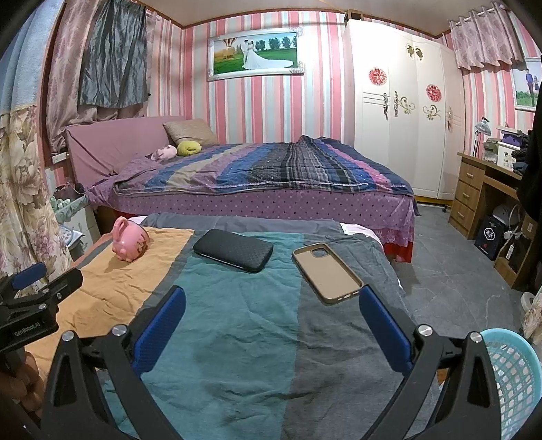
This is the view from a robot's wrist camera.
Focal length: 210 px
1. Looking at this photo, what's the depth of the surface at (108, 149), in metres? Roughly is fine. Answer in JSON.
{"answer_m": 1.40}
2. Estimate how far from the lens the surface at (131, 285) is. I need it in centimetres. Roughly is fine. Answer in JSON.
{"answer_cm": 32}
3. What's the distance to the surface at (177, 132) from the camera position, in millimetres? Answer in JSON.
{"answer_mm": 2279}
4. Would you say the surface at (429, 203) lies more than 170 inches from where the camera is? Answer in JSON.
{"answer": false}
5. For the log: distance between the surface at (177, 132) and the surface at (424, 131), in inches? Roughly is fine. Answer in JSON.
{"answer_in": 115}
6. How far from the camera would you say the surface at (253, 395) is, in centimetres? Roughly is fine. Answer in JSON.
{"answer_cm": 17}
